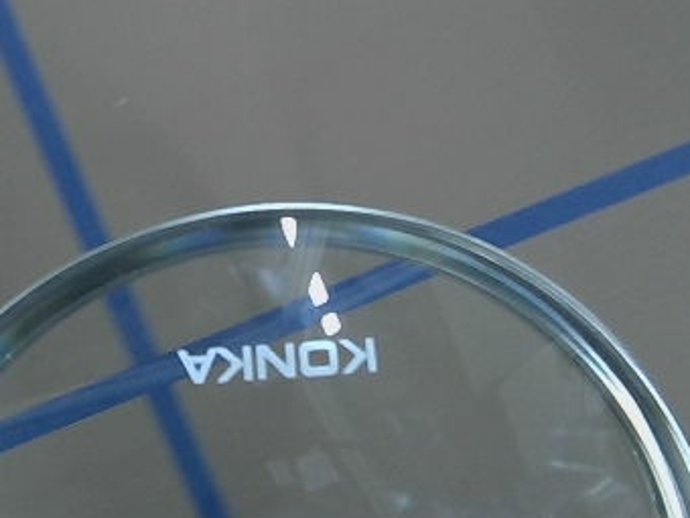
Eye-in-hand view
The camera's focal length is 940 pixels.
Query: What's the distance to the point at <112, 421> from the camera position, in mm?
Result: The camera is separated from the point at <112, 421> by 303mm.
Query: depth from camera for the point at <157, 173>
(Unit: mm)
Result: Relative to the camera, the point at <157, 173> sits at a depth of 313mm.
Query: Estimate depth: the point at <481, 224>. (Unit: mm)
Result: From the lens, the point at <481, 224> is about 320mm away.
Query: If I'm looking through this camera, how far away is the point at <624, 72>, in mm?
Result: Looking through the camera, the point at <624, 72> is about 321mm away.
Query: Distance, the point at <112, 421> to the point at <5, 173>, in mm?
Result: The direct distance between the point at <112, 421> and the point at <5, 173> works out to 91mm.
